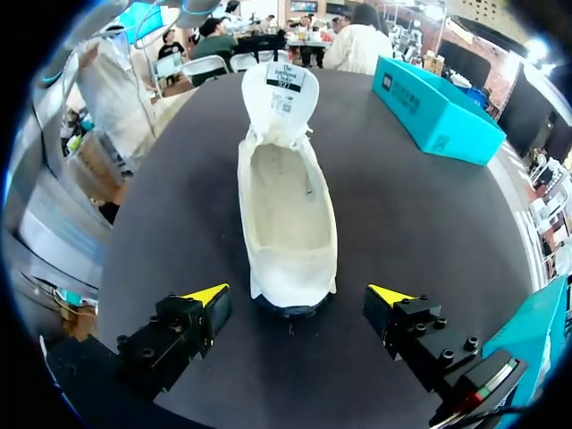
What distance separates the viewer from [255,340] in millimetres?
170

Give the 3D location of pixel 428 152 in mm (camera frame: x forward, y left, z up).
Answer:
(330, -292, 152)

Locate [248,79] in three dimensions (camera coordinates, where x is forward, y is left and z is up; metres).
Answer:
(0.138, 0.047, 0.134)

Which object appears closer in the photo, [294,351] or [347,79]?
[294,351]

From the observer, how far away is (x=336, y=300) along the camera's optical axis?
194 mm

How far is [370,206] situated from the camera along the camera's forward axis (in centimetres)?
25.7

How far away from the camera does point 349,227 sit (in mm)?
240

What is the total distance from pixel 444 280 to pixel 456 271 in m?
0.033

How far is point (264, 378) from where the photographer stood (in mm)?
148

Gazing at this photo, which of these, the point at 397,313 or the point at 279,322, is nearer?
the point at 397,313

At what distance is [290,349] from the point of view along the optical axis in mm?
166

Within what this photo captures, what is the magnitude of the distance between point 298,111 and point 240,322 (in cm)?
22.7

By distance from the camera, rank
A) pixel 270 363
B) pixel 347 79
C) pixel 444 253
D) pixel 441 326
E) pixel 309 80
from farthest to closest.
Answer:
pixel 347 79 > pixel 444 253 > pixel 270 363 > pixel 309 80 > pixel 441 326

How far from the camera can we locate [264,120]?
0.164 meters

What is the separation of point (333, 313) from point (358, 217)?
12.9 cm

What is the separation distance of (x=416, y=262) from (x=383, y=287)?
0.064 m

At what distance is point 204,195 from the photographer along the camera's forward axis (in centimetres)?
26.3
